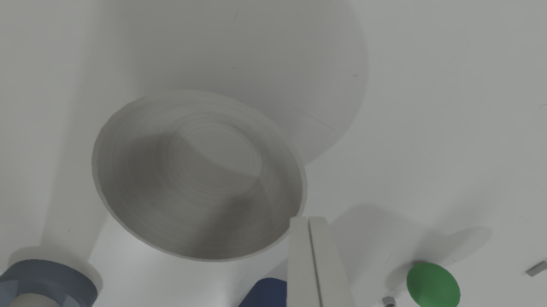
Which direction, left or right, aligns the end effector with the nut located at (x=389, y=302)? right
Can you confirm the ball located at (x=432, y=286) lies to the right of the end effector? yes
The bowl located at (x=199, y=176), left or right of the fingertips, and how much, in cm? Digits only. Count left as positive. 7.5
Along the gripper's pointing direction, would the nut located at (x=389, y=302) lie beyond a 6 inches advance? no
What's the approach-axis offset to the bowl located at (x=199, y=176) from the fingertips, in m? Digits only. 0.076
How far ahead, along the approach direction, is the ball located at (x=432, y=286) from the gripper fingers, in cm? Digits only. 6.1
